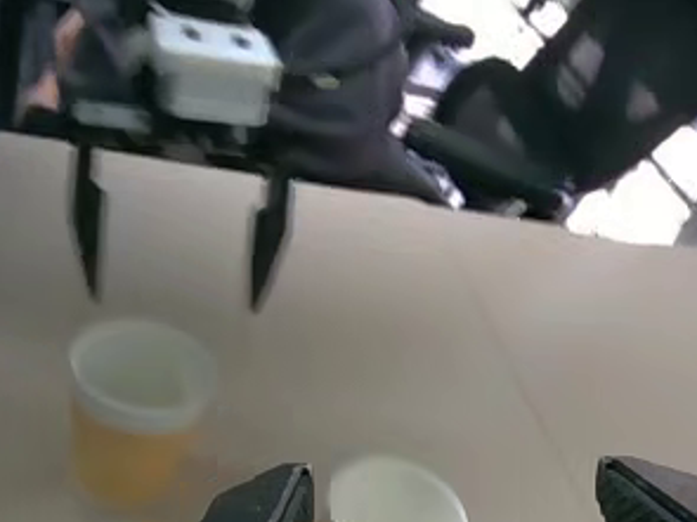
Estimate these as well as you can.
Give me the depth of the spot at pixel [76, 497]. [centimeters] 48 centimeters.
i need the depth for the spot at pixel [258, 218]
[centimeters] 45 centimeters.
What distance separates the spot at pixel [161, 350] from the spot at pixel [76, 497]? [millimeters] 91 millimeters.
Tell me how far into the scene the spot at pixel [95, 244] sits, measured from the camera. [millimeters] 461 millimeters.
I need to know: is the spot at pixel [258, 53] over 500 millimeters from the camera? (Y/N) N.
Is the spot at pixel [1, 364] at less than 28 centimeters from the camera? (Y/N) N.
